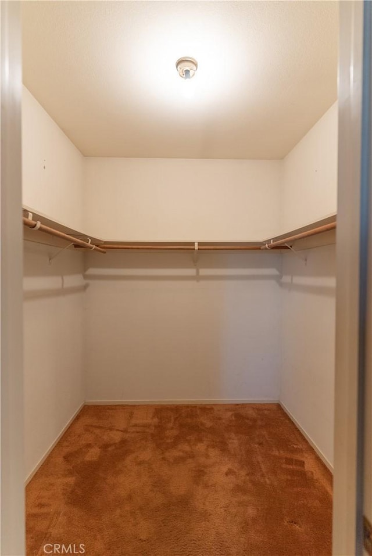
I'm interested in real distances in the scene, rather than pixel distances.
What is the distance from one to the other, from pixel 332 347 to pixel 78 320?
2.28m

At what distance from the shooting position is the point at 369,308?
0.48m

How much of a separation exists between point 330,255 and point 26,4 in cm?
218

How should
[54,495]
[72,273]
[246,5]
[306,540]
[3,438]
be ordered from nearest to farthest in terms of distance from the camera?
1. [3,438]
2. [246,5]
3. [306,540]
4. [54,495]
5. [72,273]

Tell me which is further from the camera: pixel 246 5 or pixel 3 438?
pixel 246 5

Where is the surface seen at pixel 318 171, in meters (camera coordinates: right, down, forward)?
(1.06, -0.86, 1.91)

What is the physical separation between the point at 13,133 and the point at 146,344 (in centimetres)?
233

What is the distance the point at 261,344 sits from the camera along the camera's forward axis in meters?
2.64

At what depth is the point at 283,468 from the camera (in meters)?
1.74

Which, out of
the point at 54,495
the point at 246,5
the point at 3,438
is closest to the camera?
the point at 3,438

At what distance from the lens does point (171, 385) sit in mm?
2623

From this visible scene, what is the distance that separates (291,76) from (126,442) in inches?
114

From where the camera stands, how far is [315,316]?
6.46 ft

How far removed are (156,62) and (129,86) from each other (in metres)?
0.27

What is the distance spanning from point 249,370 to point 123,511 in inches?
65.3

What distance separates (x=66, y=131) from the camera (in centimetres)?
207

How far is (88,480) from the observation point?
5.37ft

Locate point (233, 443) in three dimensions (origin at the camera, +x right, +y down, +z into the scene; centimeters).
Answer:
(40, 138, 200)

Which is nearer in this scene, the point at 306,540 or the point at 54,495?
the point at 306,540

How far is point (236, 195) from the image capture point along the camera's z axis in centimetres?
262

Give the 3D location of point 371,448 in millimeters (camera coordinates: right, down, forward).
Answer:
(370, 342, 479)

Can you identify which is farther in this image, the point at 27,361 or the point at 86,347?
the point at 86,347

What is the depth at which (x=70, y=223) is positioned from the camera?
2285 mm
